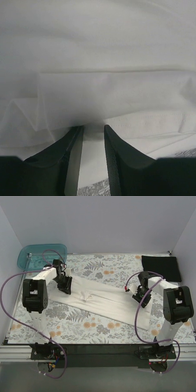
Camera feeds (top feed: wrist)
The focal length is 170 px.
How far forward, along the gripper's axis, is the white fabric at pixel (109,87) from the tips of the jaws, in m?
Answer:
0.018 metres
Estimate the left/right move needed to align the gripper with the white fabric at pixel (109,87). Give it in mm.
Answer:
15 millimetres right
